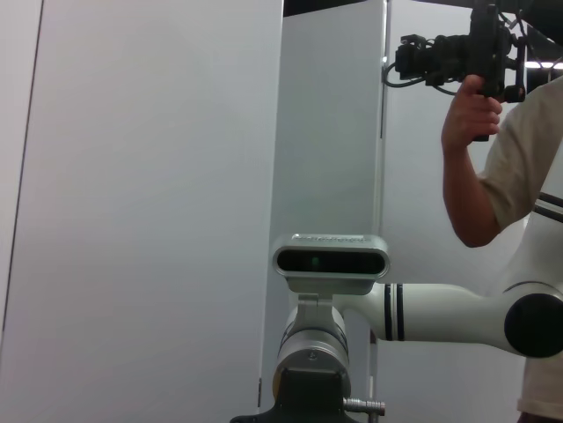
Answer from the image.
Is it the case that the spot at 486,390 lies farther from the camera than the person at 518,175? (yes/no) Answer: yes
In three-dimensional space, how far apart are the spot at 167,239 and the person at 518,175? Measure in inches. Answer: approximately 23.7 in
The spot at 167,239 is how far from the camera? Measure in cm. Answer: approximately 86.6 cm
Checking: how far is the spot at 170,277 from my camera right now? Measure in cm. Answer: approximately 85.8 cm
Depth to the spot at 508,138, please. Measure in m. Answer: approximately 0.943 m
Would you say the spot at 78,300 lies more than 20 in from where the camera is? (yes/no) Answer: yes
